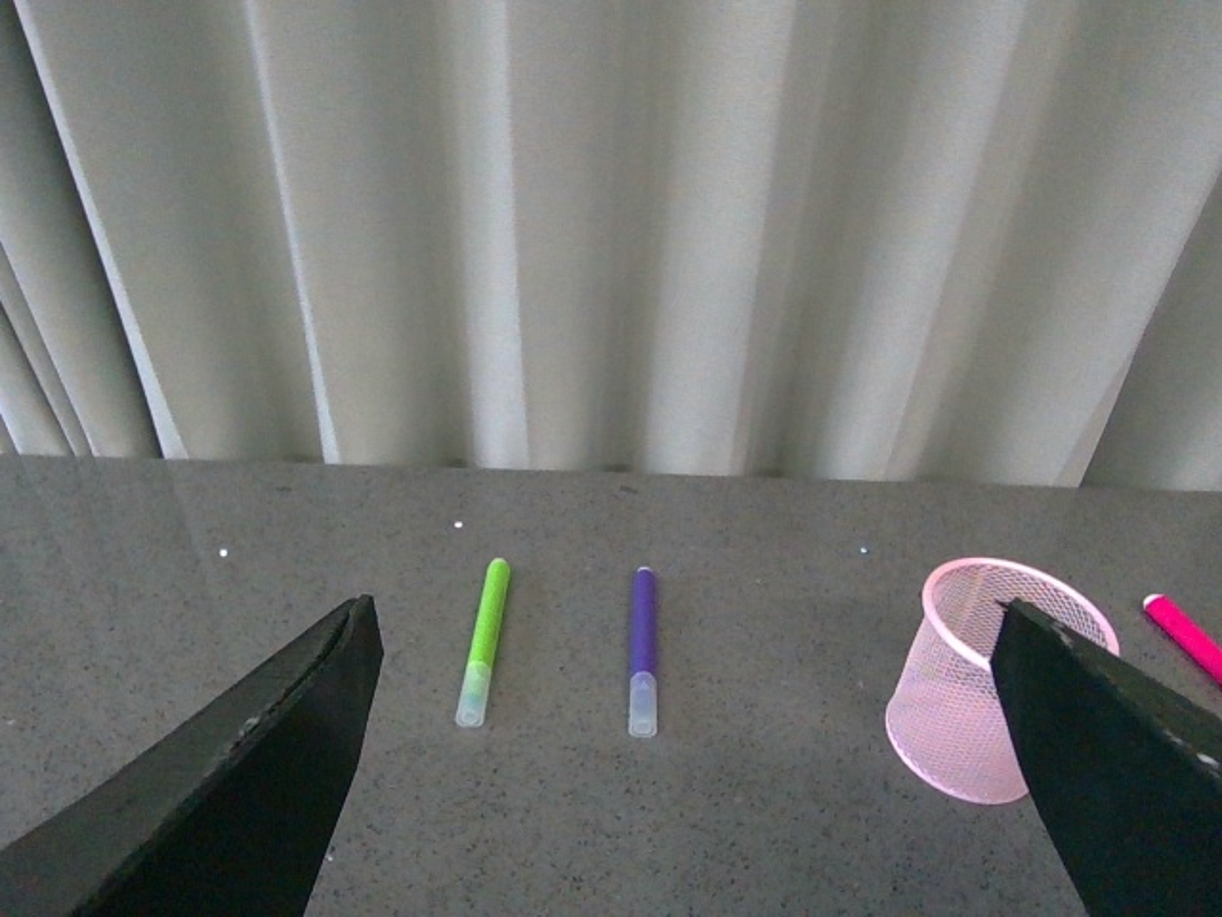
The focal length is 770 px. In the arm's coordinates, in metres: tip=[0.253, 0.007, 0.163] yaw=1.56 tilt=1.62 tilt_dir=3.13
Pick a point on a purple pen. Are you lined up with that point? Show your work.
Purple pen: at (644, 644)
Where the gripper would land if lowered vertically: below the image
Gap right in the image ≈ 0.019 m
Gap up in the image ≈ 0.290 m
Image right, in the arm's axes = (cos(yaw), sin(yaw)) = (cos(1.56), sin(1.56)) = (0.011, 1.000)
Image up, in the arm's axes = (-sin(yaw), cos(yaw)) = (-1.000, 0.011)
Move = gap right × image right + gap up × image up = 0.019 × (0.011, 1.000) + 0.290 × (-1.000, 0.011) = (-0.290, 0.022) m
New position = tip + move = (0.253, 0.007) + (-0.290, 0.022) = (-0.037, 0.029) m
Length of the move = √((-0.290)² + 0.022²) = 0.291 m
Lined up (within 0.02 m)? 0.291 ≥ 0.02, so no
